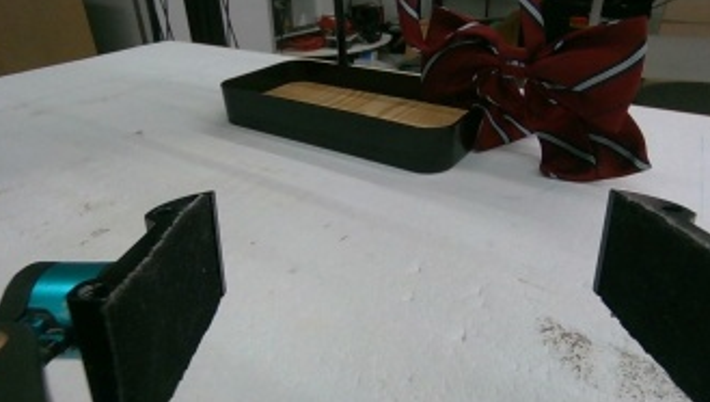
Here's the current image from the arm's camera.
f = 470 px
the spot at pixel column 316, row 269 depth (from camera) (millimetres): 213
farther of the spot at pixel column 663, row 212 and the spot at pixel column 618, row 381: spot at pixel column 618, row 381
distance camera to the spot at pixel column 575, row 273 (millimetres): 203
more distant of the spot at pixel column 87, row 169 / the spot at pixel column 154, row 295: spot at pixel column 87, row 169
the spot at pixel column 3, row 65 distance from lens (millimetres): 1629
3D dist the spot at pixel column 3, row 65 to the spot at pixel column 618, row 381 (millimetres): 2043
